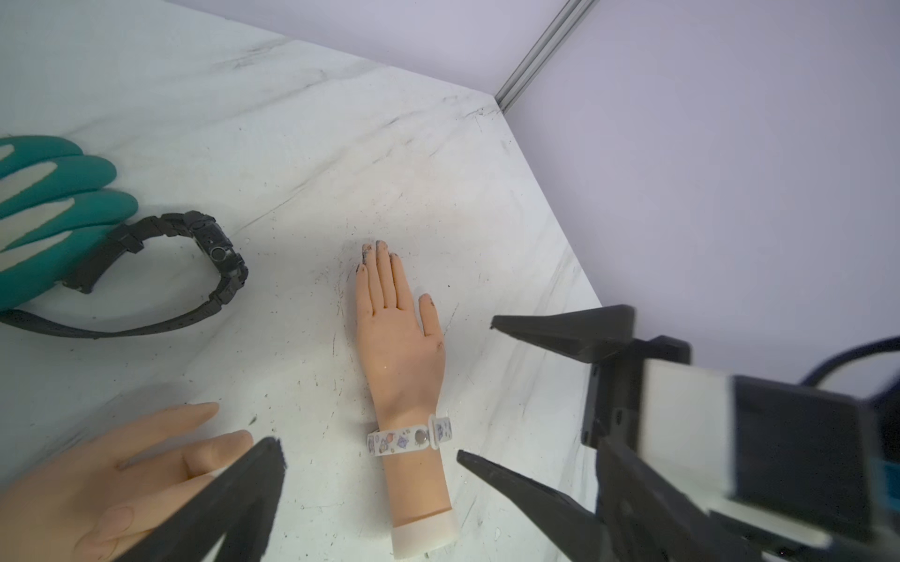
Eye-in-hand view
[request] Which way is the teal glove from the gripper, left or right?
[reply] Left, judging by the image.
[request] Is the black watch within a radius of 10 centimetres around the gripper fingertips? (Y/N)
[reply] N
[request] What's the distance from my viewpoint to the teal glove? In cm, please.
[reply] 20.6 centimetres from the camera.
